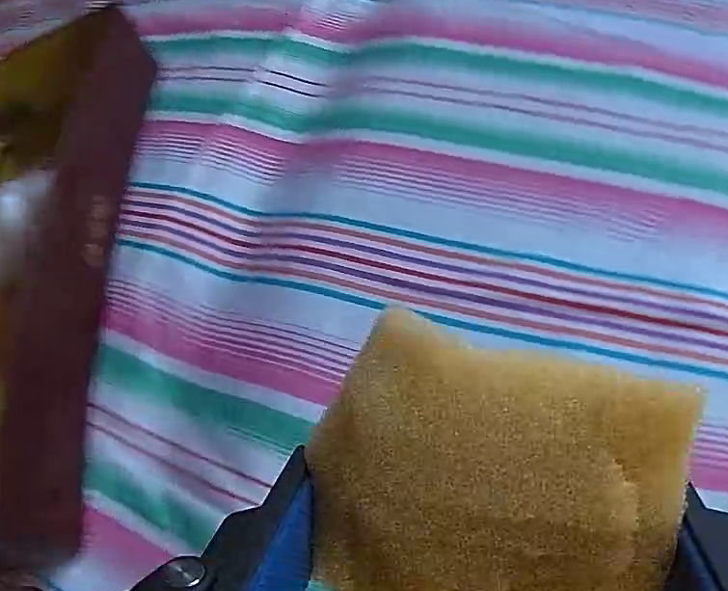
Q1. Could you estimate how far the yellow sponge at x=503, y=492 is from the camera? A rough figure will do. Say it as you would aloud.
A1. Nine centimetres

Q2. Pixel x=439, y=11: less than 50 centimetres from camera? True or false?
A2. True

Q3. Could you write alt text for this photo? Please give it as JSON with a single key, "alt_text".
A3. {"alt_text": "A yellowish sponge between the jaws of a gripper above a colorful striped cloth, with a dark reddish-brown object at the left edge."}

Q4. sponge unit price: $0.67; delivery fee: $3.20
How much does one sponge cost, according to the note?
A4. One sponge costs $0.67.

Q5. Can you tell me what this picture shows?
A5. It shows a gripper with a tan-yellow sponge between its jaws over a cloth striped in pink, green, white and other colors, with a dark reddish-brown object on the left.

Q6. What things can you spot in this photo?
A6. I can see a yellowish sponge, black and blue gripper jaws, a striped cloth and part of a dark reddish-brown object.

Q7. The point at x=60, y=299 is how far from the camera? A rough figure will do. Say it as you would aloud.
A7. Twenty-four centimetres

